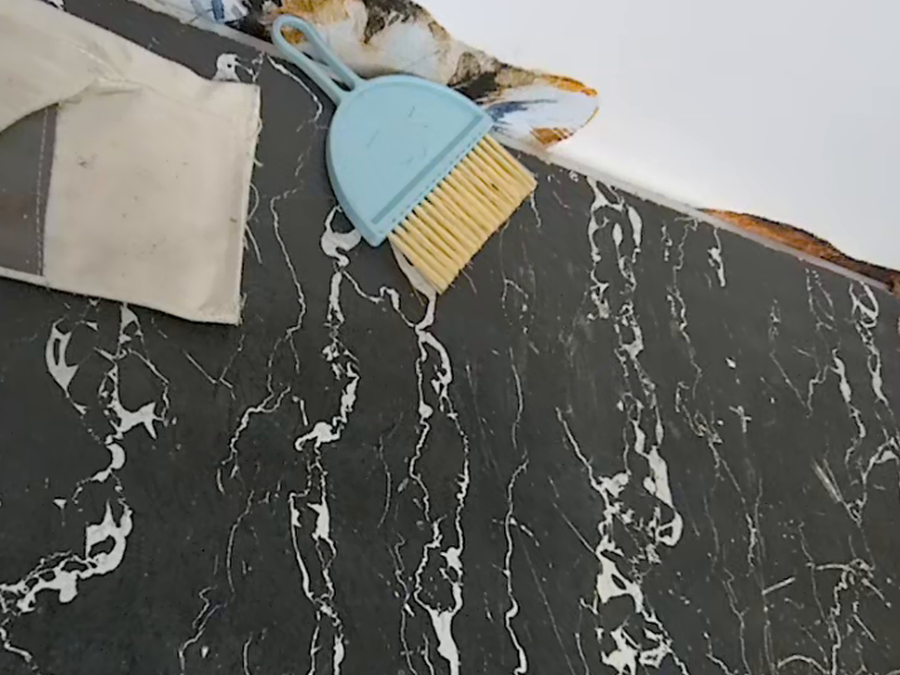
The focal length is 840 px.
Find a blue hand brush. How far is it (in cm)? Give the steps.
Pixel: (426, 182)
Endpoints: (273, 42), (492, 234)
Span in pixels = sqrt((492 - 273)^2 + (234 - 42)^2) = 291 px
Actual span ≈ 14.9 cm
Depth = focal length * actual span / span in pixels = 840 * 14.9 / 291 = 43.0 cm
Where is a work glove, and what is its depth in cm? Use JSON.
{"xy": [49, 157], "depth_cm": 36.9}
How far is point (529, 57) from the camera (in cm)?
47.8
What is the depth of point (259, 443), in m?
0.366
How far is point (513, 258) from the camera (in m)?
0.461
